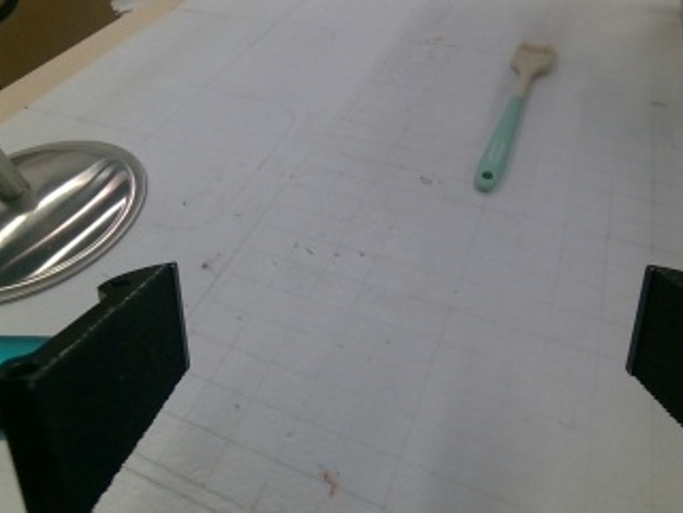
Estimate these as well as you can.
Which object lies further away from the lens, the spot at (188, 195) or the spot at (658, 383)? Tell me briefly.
The spot at (188, 195), I'd say.
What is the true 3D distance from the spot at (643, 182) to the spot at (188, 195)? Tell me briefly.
Around 29.2 centimetres, point to point.
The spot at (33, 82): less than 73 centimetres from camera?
yes
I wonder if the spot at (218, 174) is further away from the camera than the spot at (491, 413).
yes
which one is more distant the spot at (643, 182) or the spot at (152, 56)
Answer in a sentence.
My answer is the spot at (152, 56).
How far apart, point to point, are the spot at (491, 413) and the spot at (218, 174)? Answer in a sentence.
My estimate is 22.9 centimetres.
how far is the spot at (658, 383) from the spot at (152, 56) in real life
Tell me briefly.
Somewhere around 47.7 centimetres.
